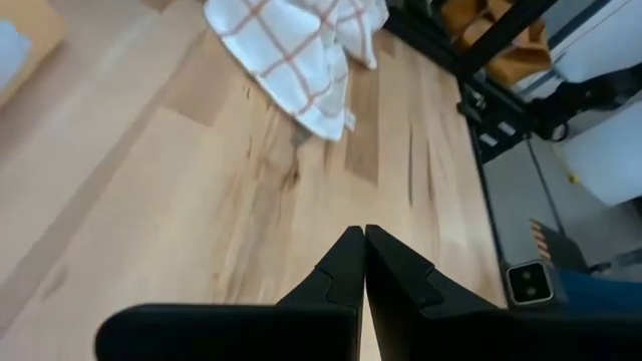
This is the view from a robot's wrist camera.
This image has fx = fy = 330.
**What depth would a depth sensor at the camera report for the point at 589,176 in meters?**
2.704 m.

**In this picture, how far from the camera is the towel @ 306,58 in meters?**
0.343 m.

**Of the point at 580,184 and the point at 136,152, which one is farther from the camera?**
The point at 580,184.

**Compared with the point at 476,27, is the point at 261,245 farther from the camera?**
Nope.

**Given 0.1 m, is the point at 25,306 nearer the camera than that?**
Nope.

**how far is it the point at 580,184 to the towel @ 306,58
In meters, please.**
3.163 m.

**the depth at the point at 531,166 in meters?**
2.344 m.

